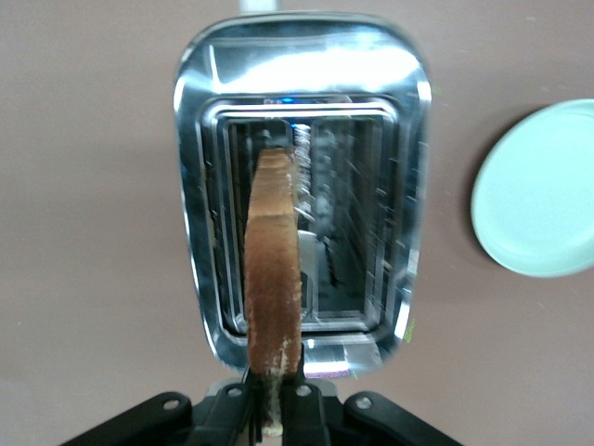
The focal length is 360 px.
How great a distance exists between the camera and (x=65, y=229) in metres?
0.42

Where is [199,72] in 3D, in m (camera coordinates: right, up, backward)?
(-0.054, 0.084, -0.193)

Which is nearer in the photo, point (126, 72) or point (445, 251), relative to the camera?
point (126, 72)

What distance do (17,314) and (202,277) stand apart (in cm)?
38.0

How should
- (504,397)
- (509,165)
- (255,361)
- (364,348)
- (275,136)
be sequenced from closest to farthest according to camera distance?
(255,361)
(275,136)
(364,348)
(509,165)
(504,397)

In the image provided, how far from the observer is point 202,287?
9.44 inches

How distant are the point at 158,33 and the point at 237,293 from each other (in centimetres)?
27.3

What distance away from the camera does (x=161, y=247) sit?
0.43 m

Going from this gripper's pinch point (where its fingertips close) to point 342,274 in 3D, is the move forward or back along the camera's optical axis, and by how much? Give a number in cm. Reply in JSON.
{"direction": "forward", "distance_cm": 8.9}

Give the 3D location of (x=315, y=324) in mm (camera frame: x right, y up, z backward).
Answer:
(11, -70, -258)

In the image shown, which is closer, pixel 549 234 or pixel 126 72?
pixel 126 72

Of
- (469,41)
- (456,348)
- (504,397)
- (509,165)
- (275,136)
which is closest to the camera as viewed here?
(275,136)

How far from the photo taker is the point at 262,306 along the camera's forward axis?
0.11m

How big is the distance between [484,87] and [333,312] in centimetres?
28.9

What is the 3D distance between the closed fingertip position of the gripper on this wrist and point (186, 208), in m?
0.11

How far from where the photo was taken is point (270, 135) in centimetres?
21.2

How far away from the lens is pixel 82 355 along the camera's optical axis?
1.583ft

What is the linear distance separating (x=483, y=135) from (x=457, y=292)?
0.20 meters

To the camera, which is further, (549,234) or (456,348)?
(456,348)

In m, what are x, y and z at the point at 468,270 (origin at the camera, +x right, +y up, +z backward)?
(0.210, -0.055, -0.448)

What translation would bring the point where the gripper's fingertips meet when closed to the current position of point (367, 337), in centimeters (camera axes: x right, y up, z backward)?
(5.9, -1.9, -9.8)

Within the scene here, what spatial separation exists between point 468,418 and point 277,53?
58.0 centimetres

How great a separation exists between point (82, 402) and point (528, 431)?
26.33 inches

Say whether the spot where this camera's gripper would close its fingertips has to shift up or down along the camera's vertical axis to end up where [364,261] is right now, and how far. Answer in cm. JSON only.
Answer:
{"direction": "up", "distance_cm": 3.9}

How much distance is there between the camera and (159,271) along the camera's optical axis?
439 mm

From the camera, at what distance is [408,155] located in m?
0.21

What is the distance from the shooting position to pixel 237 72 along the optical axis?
19.3 centimetres
